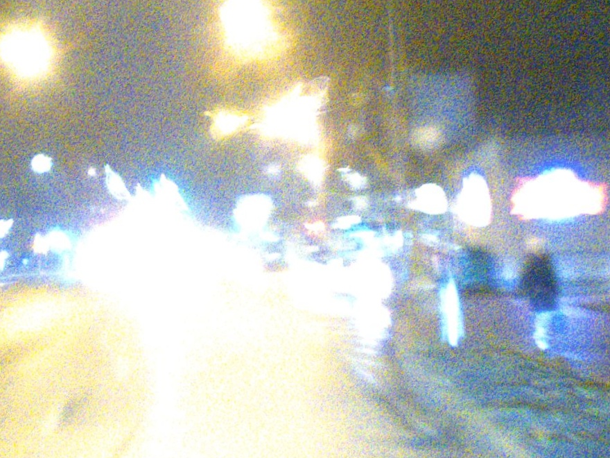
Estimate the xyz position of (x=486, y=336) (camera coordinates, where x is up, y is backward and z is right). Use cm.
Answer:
(-152, -1666, 268)

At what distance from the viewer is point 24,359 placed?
615 inches

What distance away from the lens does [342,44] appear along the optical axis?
4108cm

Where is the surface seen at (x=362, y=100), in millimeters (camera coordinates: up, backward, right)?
(4724, -43753, 2210)

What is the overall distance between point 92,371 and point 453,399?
16.4 ft

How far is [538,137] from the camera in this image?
110 ft

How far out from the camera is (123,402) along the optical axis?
36.3 ft

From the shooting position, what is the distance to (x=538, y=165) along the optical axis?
33556mm

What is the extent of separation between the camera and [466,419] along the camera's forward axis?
9497mm

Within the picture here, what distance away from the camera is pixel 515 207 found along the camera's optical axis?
110 feet

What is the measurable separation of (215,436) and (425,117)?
8697 mm

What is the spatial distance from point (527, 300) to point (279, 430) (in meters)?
7.57

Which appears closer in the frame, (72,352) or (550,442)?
(550,442)

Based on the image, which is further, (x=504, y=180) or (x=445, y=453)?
(x=504, y=180)

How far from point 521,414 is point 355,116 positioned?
1361 inches

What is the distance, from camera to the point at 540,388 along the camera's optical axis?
11.2 meters

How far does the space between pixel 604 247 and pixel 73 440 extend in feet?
88.4

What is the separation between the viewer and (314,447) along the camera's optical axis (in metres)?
8.72

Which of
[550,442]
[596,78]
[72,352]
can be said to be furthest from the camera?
[72,352]

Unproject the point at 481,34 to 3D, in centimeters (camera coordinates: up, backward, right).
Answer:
(629, -3840, 597)

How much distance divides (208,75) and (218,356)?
36702 mm

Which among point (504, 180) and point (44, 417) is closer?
point (44, 417)

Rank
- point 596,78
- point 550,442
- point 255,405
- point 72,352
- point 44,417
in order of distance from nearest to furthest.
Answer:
point 596,78 → point 550,442 → point 44,417 → point 255,405 → point 72,352
